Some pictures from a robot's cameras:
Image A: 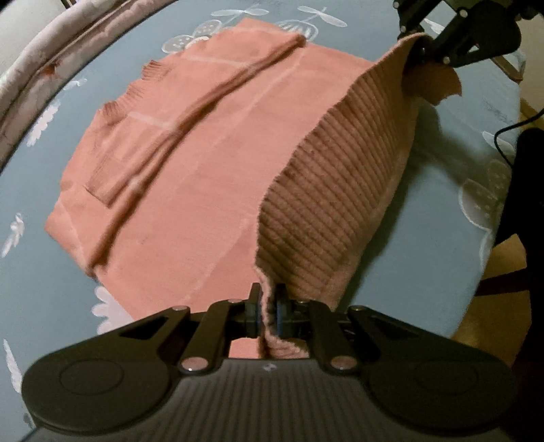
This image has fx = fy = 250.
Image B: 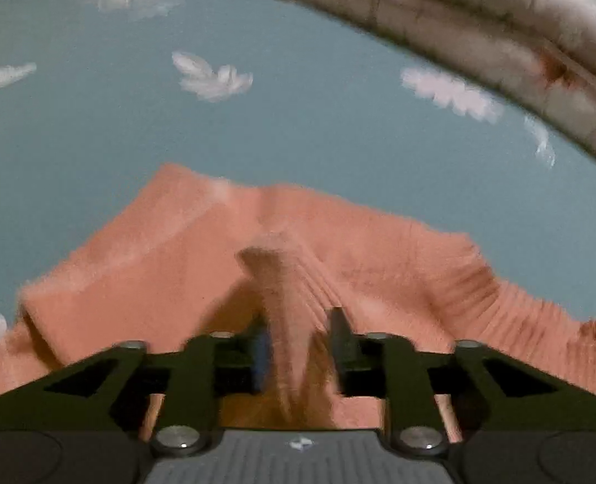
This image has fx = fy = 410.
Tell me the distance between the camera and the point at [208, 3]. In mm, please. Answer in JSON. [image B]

{"answer_mm": 594}

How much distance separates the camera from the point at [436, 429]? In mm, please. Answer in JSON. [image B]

{"answer_mm": 59}

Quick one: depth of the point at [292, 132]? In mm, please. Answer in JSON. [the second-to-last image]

{"answer_mm": 282}

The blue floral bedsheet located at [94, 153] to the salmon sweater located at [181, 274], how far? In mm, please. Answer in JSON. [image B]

{"answer_mm": 156}

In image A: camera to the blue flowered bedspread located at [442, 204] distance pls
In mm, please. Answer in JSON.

{"answer_mm": 238}

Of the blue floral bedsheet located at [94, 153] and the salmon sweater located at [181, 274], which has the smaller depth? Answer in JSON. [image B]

{"answer": "salmon sweater"}

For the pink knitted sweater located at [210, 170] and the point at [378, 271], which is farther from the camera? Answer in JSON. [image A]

{"answer": "pink knitted sweater located at [210, 170]"}

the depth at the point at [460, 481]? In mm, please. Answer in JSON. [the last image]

{"answer_mm": 47}

